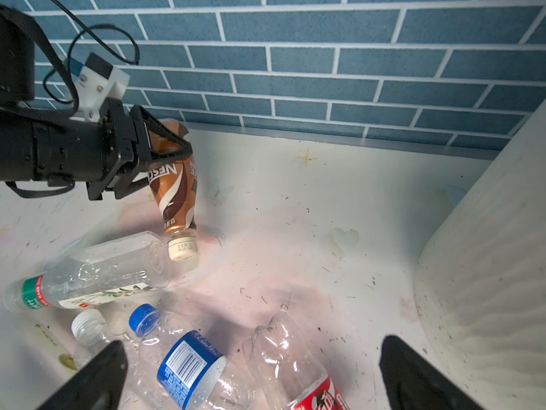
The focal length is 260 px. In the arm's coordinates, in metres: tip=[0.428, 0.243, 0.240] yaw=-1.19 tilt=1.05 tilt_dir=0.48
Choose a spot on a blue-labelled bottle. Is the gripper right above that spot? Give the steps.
Blue-labelled bottle: pixel (189, 364)
Where the gripper would land: (280, 371)
Gap right in the image: about -0.086 m
Gap up in the image: about 0.005 m
Image right, in the arm's axes = (cos(yaw), sin(yaw)) = (cos(-1.19), sin(-1.19)) = (0.372, -0.928)
Image up, in the arm's axes = (-sin(yaw), cos(yaw)) = (0.928, 0.372)
Move = gap right * image right + gap up * image up = -0.086 * (0.372, -0.928) + 0.005 * (0.928, 0.372) = (-0.027, 0.082) m
Goal = tip + move = (0.428, 0.243) + (-0.027, 0.082) = (0.401, 0.325) m
Distance to move = sqrt((-0.027)^2 + 0.082^2) = 0.086 m
Lined up (within 0.02 m)? 0.086 >= 0.02, so no
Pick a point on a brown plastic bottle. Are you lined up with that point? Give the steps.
Brown plastic bottle: pixel (175, 192)
Where the gripper would land: (280, 371)
Gap right in the image: about -0.099 m
Gap up in the image: about 0.157 m
Image right, in the arm's axes = (cos(yaw), sin(yaw)) = (cos(-1.19), sin(-1.19)) = (0.372, -0.928)
Image up, in the arm's axes = (-sin(yaw), cos(yaw)) = (0.928, 0.372)
Move = gap right * image right + gap up * image up = -0.099 * (0.372, -0.928) + 0.157 * (0.928, 0.372) = (0.109, 0.150) m
Goal = tip + move = (0.428, 0.243) + (0.109, 0.150) = (0.537, 0.393) m
Distance to move = sqrt(0.109^2 + 0.150^2) = 0.185 m
Lined up (within 0.02 m)? 0.185 >= 0.02, so no
